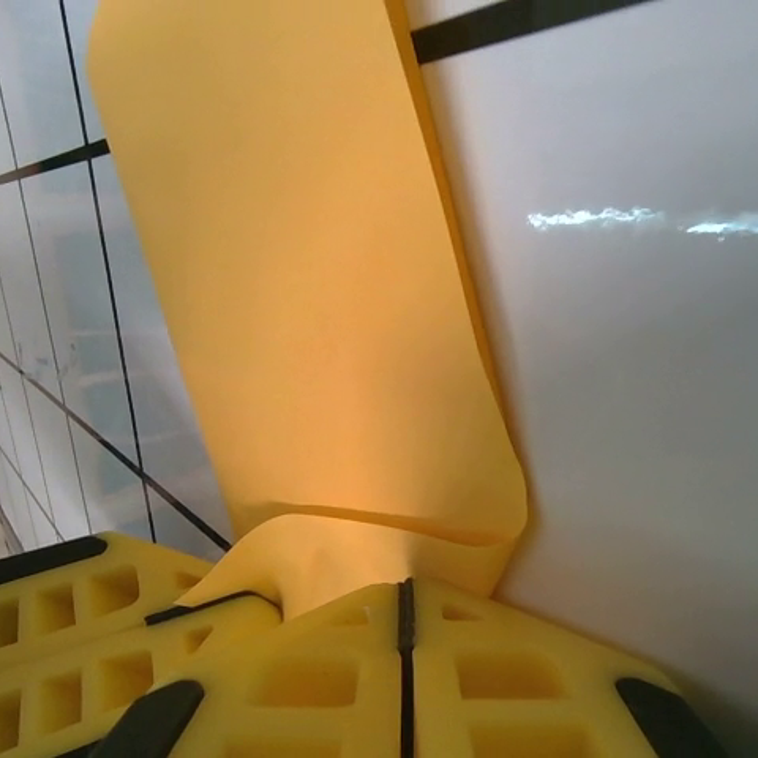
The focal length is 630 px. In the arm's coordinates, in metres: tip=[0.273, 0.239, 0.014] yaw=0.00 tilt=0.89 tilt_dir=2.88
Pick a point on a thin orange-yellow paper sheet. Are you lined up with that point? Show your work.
Thin orange-yellow paper sheet: pixel (266, 125)
Going straight down, the gripper lands at: (430, 603)
Gap right in the picture ≈ -0.028 m
Gap up in the picture ≈ 0.071 m
Picture right, in the arm's axes = (cos(yaw), sin(yaw)) = (cos(0.00), sin(0.00)) = (1.000, 0.000)
Picture up, in the arm's axes = (-sin(yaw), cos(yaw)) = (0.000, 1.000)
Move = gap right × picture right + gap up × picture up = -0.028 × (1.000, 0.000) + 0.071 × (0.000, 1.000) = (-0.028, 0.071) m
Goal = tip + move = (0.273, 0.239) + (-0.028, 0.071) = (0.245, 0.310) m
Length of the move = √((-0.028)² + 0.071²) = 0.076 m
Lined up (within 0.02 m)? 0.076 ≥ 0.02, so no
